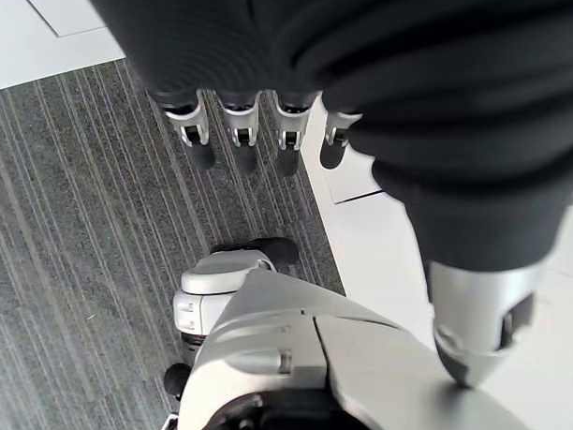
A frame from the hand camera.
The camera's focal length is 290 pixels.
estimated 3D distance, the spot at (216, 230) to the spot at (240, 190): 4.1 in.
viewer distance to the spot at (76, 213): 23.9 in.
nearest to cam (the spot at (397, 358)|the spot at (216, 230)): The spot at (397, 358).
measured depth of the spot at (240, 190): 26.1 in.
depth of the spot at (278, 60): 2.5 in.
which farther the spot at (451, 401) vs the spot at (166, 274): The spot at (166, 274).
